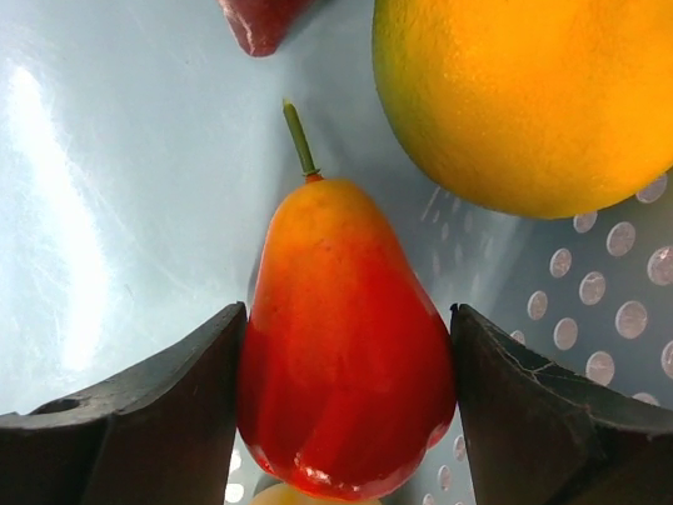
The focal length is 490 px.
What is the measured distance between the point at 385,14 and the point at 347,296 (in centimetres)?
5.9

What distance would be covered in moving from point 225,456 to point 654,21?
12.4 cm

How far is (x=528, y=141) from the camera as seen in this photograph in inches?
3.47

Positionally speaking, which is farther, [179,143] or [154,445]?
[179,143]

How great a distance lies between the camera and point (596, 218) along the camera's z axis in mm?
132

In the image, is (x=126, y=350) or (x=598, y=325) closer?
(x=598, y=325)

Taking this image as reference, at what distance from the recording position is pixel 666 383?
105 mm

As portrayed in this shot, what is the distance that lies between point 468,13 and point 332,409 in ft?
0.266

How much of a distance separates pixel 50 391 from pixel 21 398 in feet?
0.033

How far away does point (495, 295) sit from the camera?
0.167 meters

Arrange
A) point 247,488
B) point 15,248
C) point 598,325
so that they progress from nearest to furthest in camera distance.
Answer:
point 598,325, point 15,248, point 247,488

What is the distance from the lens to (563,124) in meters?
0.084

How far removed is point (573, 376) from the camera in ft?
0.293

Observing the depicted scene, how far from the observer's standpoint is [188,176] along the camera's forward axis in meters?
0.144

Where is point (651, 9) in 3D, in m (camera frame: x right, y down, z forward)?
(0.050, -0.038, 0.075)

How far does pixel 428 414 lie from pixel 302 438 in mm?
30

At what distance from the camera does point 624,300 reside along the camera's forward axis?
0.119 m

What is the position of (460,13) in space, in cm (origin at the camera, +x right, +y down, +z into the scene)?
(2.1, -4.0, 8.1)

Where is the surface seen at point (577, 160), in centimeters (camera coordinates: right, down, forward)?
(4.5, -1.7, 8.9)

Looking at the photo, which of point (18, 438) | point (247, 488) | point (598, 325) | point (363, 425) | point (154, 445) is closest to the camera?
point (18, 438)

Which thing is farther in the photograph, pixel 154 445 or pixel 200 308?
pixel 200 308

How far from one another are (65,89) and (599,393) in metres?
0.145

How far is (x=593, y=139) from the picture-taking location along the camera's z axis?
8.6 cm
